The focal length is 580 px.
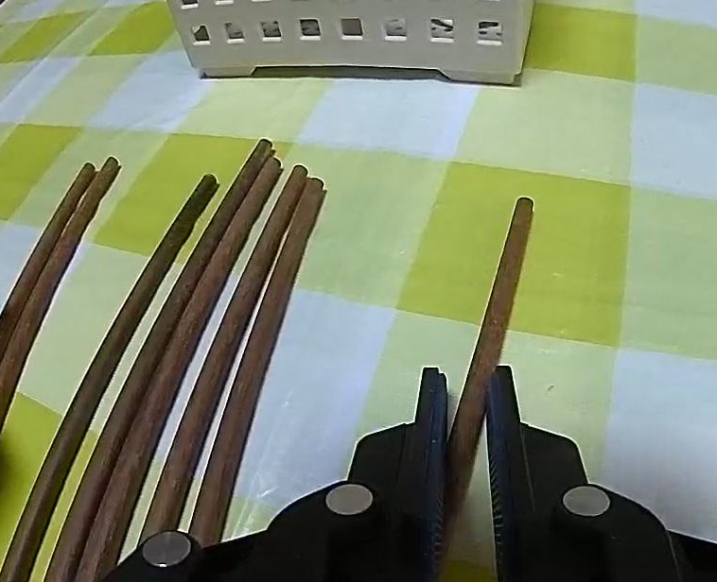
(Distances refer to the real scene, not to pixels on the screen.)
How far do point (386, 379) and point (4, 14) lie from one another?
481 millimetres

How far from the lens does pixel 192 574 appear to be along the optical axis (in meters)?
0.070

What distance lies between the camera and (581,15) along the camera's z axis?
0.224 m

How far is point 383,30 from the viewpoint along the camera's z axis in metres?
0.196

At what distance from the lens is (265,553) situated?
7.3 centimetres

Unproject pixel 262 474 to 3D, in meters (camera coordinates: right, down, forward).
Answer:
(-0.024, 0.043, 0.133)

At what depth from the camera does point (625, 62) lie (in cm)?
19.9

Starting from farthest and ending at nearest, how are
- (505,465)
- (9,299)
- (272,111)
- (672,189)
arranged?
(272,111) → (9,299) → (672,189) → (505,465)

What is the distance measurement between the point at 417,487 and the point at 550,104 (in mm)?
153

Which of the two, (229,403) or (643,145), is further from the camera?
(643,145)

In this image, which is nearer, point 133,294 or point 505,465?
point 505,465

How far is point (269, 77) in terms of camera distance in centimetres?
23.2

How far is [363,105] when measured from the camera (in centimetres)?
20.7

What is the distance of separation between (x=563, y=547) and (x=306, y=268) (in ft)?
0.372

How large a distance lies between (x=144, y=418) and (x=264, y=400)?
0.109ft

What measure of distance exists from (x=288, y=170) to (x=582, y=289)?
0.339ft

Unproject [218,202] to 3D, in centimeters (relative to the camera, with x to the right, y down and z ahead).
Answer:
(-4.8, -2.9, 19.2)

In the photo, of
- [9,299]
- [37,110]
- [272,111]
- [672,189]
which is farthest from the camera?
[37,110]

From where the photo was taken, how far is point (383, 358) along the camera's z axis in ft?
0.477

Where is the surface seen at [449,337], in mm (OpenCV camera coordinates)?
(23, 12, 145)

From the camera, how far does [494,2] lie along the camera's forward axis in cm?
17.2

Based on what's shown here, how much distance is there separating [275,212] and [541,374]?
92 mm

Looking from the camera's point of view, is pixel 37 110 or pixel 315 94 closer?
pixel 315 94
